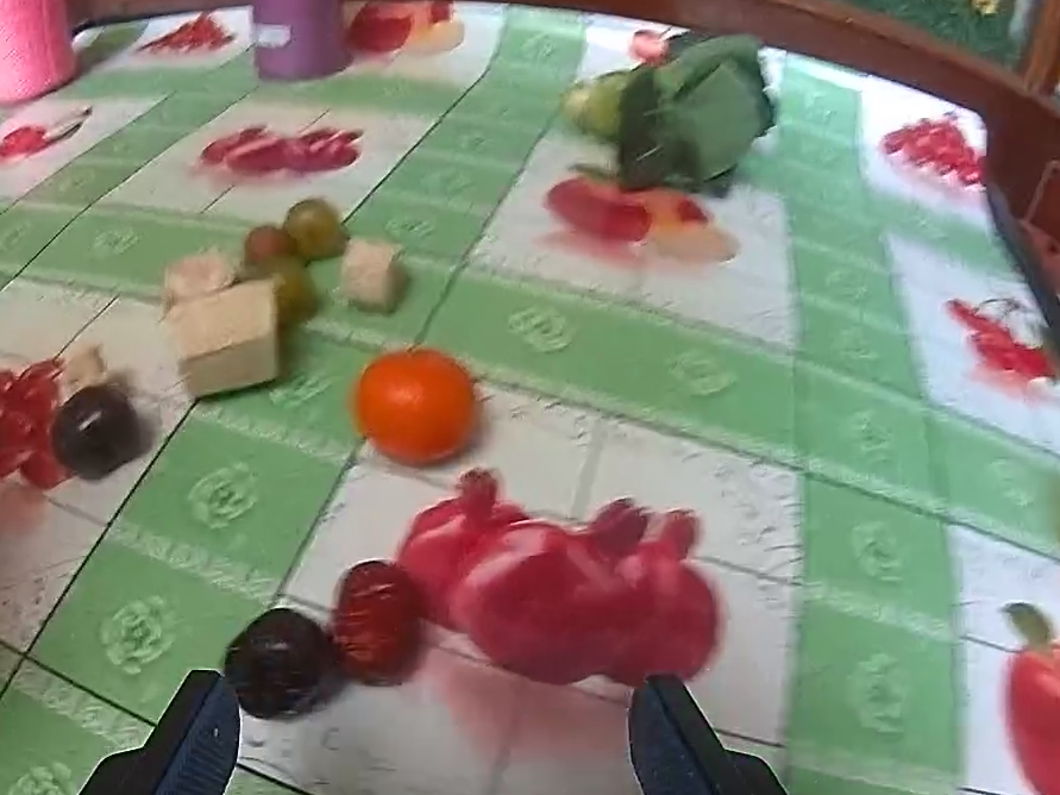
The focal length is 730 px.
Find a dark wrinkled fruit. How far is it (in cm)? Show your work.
Pixel: (278, 668)
Endpoints: (258, 618), (304, 710)
Size in pixels = sqrt((304 - 258)^2 + (710 - 618)^2) = 103 px
Physical size ≈ 2.3 cm
Distance = focal length * physical size / size in pixels = 730 * 2.3 / 103 = 16.3 cm
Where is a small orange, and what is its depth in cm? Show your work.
Pixel: (411, 394)
Endpoints: (352, 406), (476, 406)
Size in pixels = 476 - 352 = 124 px
Physical size ≈ 3.5 cm
Distance = focal length * physical size / size in pixels = 730 * 3.5 / 124 = 20.6 cm
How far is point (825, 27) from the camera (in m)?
0.84
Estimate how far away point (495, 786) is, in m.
0.16
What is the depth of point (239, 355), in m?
0.21
